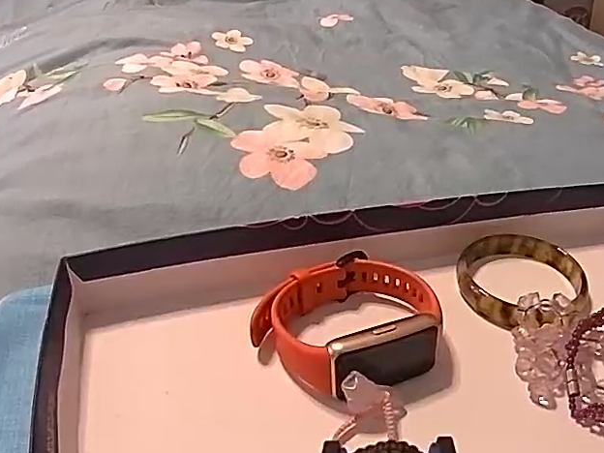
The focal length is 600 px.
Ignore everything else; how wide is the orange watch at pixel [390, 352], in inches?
Best guess: 3 inches.

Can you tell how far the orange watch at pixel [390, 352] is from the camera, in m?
Roughly 0.21 metres.

